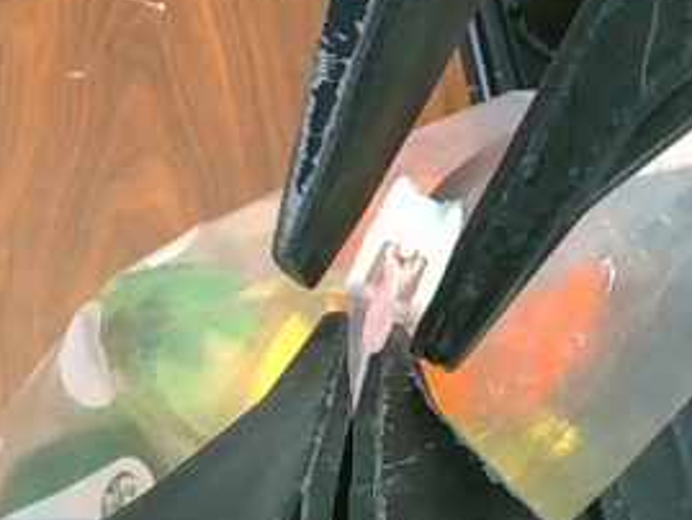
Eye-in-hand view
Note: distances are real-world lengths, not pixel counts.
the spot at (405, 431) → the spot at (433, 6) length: 4.8 cm
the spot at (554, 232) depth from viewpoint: 11.1 cm
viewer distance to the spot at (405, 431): 10.0 cm
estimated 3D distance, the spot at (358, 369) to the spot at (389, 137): 2.9 cm
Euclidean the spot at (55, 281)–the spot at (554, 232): 35.8 cm
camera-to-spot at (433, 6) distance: 11.4 cm
